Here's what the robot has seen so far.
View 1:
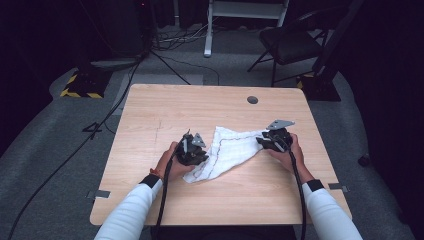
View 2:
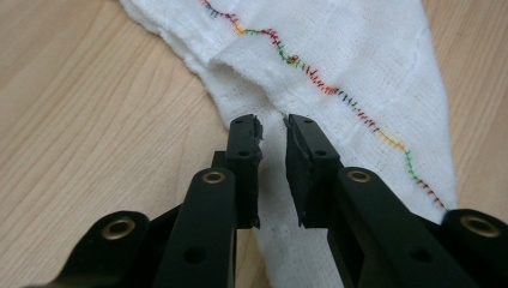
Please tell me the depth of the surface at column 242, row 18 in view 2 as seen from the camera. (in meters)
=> 0.131 m
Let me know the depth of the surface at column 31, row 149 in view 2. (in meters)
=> 0.123 m
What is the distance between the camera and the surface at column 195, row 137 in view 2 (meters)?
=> 0.125 m
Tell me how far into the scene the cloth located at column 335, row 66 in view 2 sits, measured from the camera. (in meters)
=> 0.112 m
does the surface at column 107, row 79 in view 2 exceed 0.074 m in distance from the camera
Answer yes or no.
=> yes
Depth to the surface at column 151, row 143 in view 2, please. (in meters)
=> 0.124 m
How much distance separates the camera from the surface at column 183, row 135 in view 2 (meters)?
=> 0.126 m
